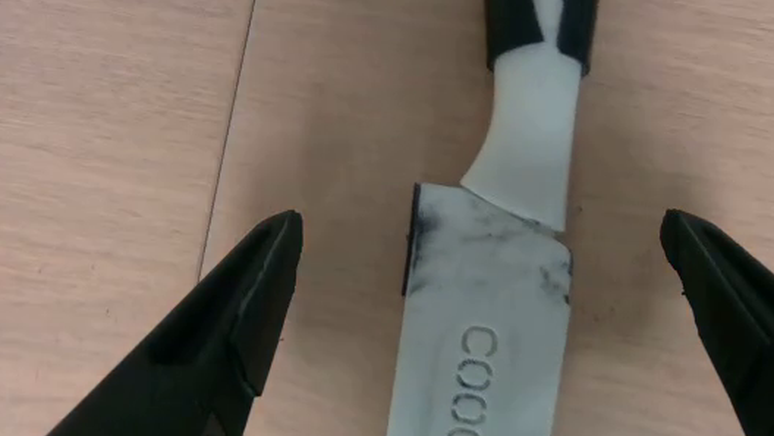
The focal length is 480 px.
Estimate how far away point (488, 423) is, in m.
0.110
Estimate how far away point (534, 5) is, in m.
0.120
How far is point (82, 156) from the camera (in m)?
0.144
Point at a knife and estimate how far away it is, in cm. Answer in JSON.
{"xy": [488, 263], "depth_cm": 11.1}
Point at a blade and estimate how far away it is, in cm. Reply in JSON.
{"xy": [485, 316], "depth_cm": 11.0}
